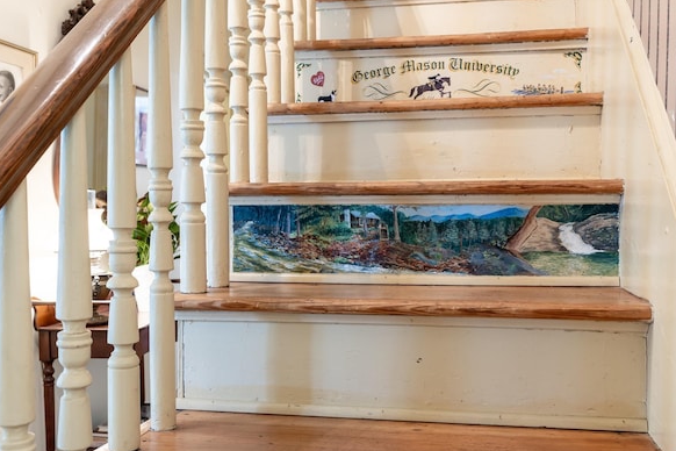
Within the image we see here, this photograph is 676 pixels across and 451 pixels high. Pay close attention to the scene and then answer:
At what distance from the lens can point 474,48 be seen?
1.77 m

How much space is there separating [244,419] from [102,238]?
182cm

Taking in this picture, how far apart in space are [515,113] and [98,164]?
218 cm

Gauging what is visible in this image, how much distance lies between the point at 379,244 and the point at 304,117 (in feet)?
1.37

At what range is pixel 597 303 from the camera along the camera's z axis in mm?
1047

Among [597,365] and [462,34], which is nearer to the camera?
[597,365]

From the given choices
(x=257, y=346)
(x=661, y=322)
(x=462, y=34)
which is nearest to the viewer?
(x=661, y=322)

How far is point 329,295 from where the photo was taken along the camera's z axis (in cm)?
115

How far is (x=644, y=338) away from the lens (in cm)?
103

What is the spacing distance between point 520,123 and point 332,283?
594 millimetres

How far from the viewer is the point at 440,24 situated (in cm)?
204

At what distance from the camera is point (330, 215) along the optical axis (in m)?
1.36

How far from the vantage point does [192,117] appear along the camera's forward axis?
3.69ft

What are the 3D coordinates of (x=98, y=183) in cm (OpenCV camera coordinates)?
(-113, -20, 300)

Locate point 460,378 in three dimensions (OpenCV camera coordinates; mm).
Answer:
(214, 267, 1096)

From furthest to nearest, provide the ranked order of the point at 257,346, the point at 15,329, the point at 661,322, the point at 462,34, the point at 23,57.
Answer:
the point at 23,57
the point at 462,34
the point at 257,346
the point at 661,322
the point at 15,329

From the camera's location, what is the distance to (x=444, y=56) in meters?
1.81

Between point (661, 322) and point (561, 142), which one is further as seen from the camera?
point (561, 142)

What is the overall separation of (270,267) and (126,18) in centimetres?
64

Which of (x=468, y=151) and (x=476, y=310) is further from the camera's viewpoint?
(x=468, y=151)

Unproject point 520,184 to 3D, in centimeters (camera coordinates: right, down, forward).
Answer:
(37, -8, 126)

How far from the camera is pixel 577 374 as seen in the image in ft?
3.47

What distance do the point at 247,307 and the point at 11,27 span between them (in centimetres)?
214
